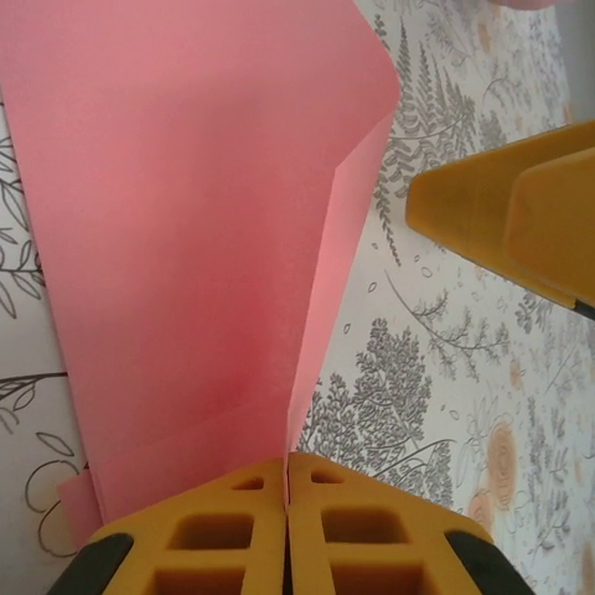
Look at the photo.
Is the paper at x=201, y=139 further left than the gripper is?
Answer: yep
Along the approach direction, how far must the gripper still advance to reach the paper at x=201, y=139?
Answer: Estimated 42 millimetres.
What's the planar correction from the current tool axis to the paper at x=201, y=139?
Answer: It's 19 millimetres left and 57 millimetres up in the gripper's frame.
